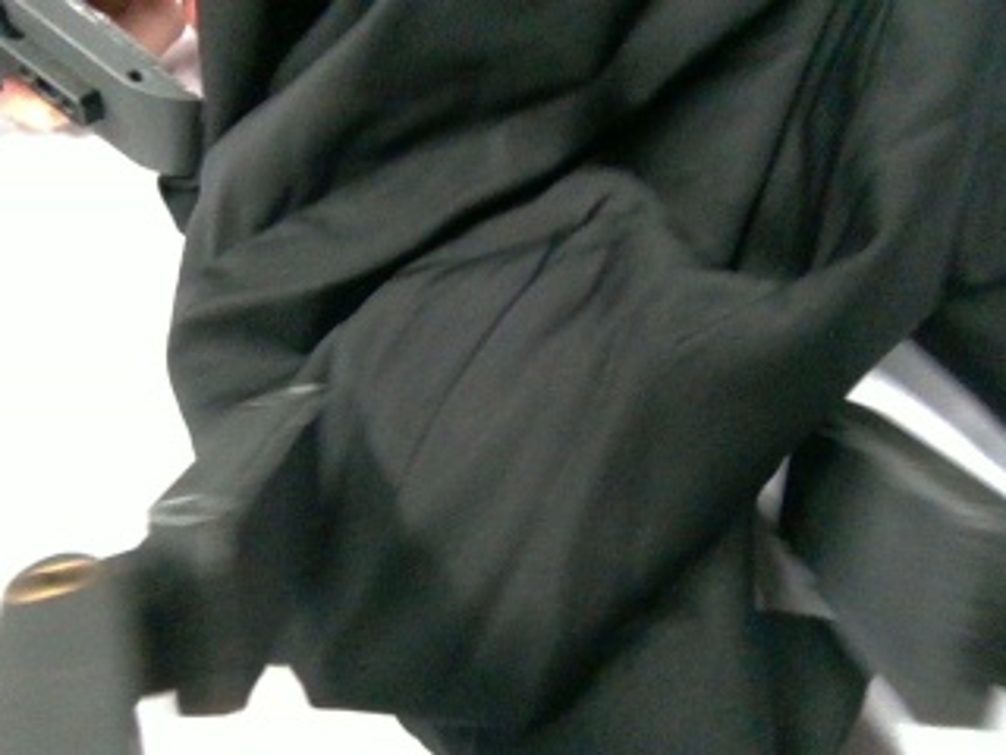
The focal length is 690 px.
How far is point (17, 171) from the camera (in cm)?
23.9
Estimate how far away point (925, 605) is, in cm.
6.4
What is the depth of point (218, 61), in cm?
12.3
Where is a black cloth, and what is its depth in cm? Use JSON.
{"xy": [573, 221], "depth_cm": 9.7}
